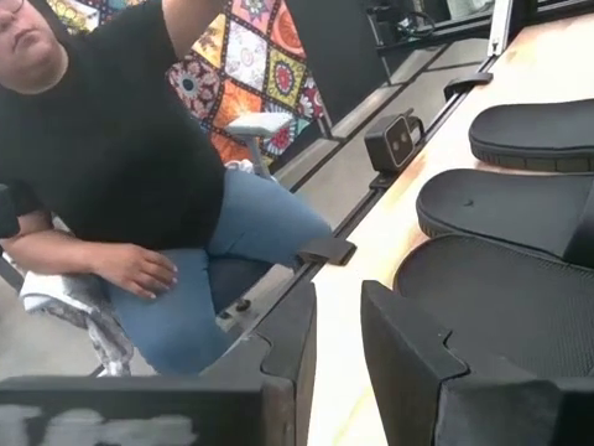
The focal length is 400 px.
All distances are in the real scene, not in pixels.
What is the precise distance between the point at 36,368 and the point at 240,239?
170.3cm

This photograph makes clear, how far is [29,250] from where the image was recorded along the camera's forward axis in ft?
2.047

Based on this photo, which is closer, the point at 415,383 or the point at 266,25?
the point at 415,383

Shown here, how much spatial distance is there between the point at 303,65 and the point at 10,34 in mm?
2027

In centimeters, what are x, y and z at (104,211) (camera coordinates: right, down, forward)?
(-29.8, -1.8, 62.0)

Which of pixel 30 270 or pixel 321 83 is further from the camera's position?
pixel 321 83

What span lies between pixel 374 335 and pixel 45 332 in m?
2.433

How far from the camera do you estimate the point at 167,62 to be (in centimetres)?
63.4

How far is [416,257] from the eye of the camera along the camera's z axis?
270 mm

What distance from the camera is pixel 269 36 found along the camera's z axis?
218.2 centimetres

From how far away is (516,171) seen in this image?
13.60 inches

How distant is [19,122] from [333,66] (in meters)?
2.244

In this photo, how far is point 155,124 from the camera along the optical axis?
24.51 inches

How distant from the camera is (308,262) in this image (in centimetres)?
36.2

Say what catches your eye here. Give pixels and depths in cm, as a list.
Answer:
- person (90, 162): 59.2 cm

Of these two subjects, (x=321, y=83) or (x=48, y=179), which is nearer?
(x=48, y=179)

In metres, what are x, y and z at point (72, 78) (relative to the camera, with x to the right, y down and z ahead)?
(-0.328, -0.211, 0.582)

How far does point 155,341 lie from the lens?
1.909 ft
